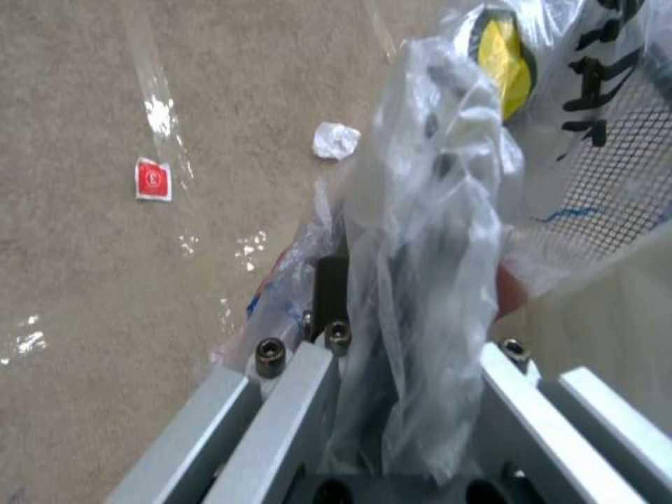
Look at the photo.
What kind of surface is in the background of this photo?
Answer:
It is a plain brownish surface with strips of shiny clear tape on it.
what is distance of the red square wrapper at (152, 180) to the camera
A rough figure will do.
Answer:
~50 cm
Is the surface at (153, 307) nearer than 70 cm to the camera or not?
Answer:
Yes
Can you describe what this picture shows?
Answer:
A metal gripper is seen close up with crinkled clear plastic between its fingers, above a brown surface with a small red square and a crumpled white scrap, and with more plastic and some mesh at the right.
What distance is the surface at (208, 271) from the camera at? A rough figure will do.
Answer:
~50 cm
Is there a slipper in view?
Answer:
No, there isn't one.
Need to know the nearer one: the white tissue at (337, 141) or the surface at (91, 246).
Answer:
The surface at (91, 246)
